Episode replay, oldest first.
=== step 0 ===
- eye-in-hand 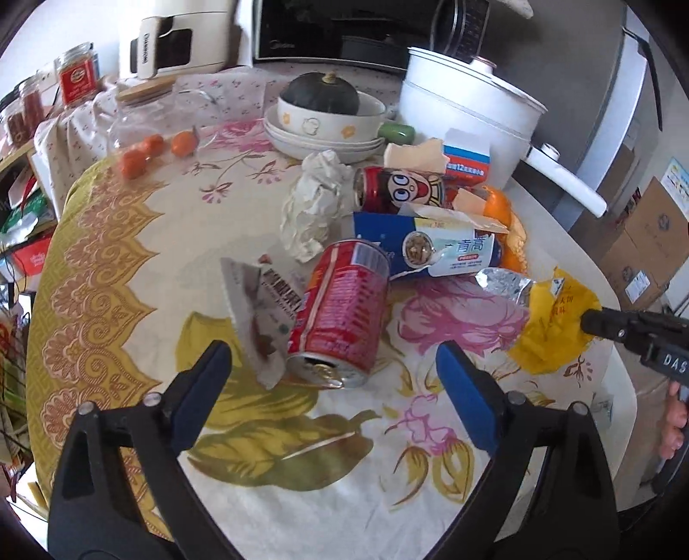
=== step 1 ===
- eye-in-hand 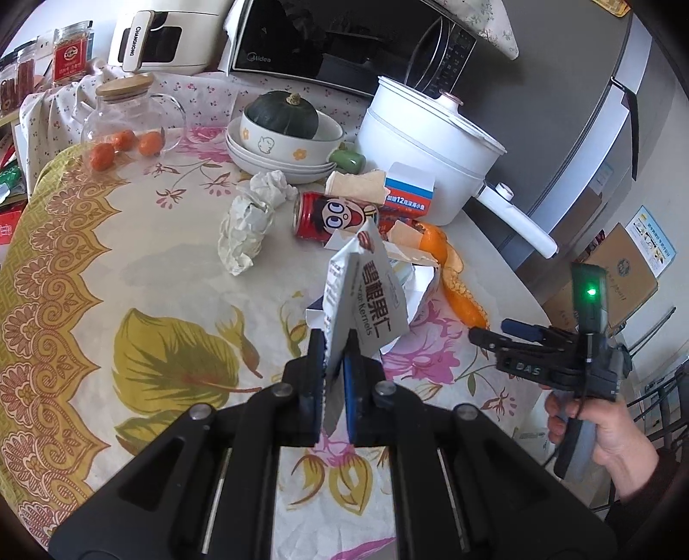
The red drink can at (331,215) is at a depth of 26.0 cm.
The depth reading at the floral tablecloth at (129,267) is 19.1 cm.
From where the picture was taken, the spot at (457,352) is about 25.4 cm away.
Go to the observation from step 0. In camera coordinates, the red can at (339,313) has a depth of 14.1 cm.
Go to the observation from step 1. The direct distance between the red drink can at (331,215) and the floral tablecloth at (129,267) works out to 20.6 cm.
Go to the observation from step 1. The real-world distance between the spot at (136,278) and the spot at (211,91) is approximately 36.2 cm.
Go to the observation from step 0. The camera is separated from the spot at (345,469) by 12.4 cm.
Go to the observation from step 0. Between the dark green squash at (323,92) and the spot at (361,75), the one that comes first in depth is the dark green squash at (323,92).
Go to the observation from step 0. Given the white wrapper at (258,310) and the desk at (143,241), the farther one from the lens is the desk.
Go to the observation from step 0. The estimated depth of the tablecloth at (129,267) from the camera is 18.8 cm.
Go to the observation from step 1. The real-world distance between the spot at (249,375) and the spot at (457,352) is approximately 21.1 cm.
